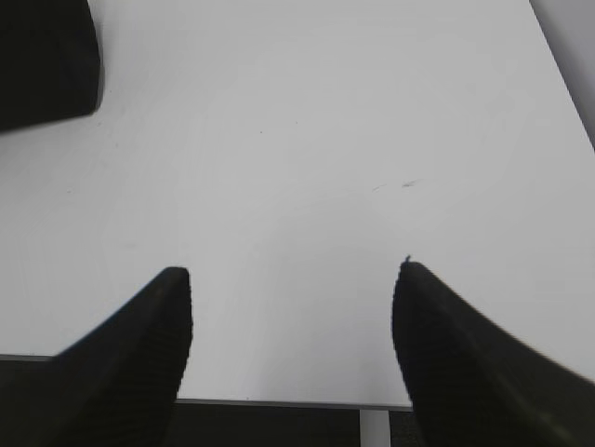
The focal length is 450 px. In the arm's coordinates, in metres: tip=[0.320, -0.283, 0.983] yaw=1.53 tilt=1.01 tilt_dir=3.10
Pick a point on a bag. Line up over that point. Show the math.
Bag: at (42, 60)
Spot straight below the gripper: (292, 425)
Offset right in the image ≈ -0.206 m
Offset up in the image ≈ 0.275 m
Image right, in the arm's axes = (cos(yaw), sin(yaw)) = (cos(1.53), sin(1.53)) = (0.041, 0.999)
Image up, in the arm's axes = (-sin(yaw), cos(yaw)) = (-0.999, 0.041)
Move = offset right × image right + offset up × image up = -0.206 × (0.041, 0.999) + 0.275 × (-0.999, 0.041) = (-0.283, -0.195) m
New position = tip + move = (0.320, -0.283) + (-0.283, -0.195) = (0.037, -0.478) m
Length of the move = √((-0.283)² + (-0.195)²) = 0.344 m
Already lined up (within 0.02 m)? 0.344 ≥ 0.02, so no
